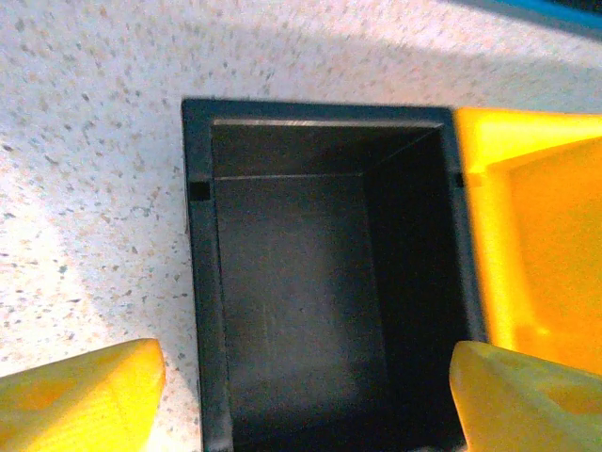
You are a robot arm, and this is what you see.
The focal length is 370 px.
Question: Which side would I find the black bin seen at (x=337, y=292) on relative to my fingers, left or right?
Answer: right

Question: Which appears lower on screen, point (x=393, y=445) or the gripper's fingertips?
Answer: point (x=393, y=445)

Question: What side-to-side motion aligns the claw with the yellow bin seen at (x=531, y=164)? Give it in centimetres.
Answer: right: 15.4 centimetres

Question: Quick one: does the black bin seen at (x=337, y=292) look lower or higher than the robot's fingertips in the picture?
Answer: higher

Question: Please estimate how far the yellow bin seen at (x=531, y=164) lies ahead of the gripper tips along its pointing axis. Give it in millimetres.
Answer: about 177 millimetres

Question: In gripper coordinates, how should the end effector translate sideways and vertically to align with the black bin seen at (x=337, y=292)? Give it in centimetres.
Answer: right: 1.8 centimetres, then down: 6.1 centimetres

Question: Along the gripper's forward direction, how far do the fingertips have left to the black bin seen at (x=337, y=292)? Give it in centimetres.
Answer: about 10.9 centimetres

